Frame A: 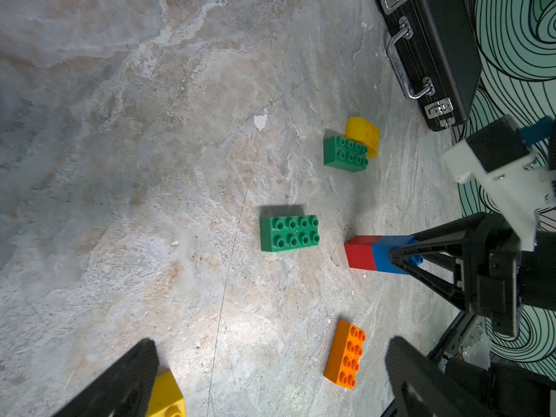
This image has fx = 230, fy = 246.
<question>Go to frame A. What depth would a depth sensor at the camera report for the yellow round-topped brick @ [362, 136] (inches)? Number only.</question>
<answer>12.9</answer>
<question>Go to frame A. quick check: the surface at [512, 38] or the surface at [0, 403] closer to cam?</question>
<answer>surface at [0, 403]</answer>
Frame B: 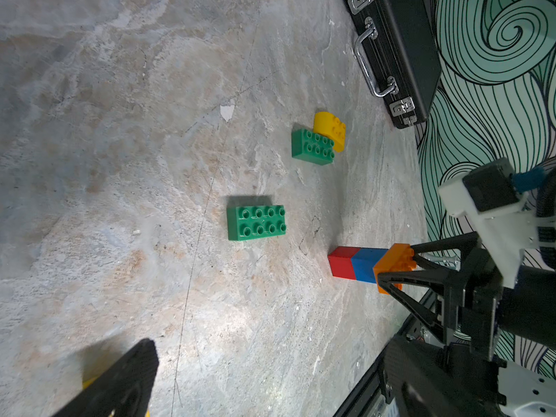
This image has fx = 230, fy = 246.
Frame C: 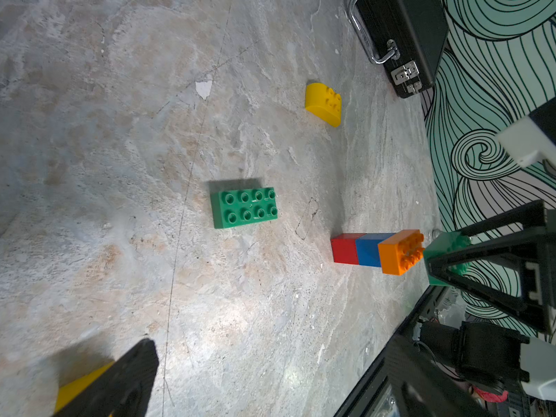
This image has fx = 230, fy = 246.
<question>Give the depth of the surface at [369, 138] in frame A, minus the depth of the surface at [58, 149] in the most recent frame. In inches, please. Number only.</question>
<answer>6.9</answer>
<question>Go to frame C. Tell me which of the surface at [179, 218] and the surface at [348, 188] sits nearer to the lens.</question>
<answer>surface at [179, 218]</answer>
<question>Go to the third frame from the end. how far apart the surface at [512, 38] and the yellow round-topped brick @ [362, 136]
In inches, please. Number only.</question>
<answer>20.3</answer>
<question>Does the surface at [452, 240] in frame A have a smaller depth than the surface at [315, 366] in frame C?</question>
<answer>Yes.</answer>
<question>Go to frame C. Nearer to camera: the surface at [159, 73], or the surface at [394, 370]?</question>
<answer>surface at [394, 370]</answer>
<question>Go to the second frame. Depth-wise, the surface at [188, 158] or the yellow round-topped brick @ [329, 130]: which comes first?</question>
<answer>surface at [188, 158]</answer>
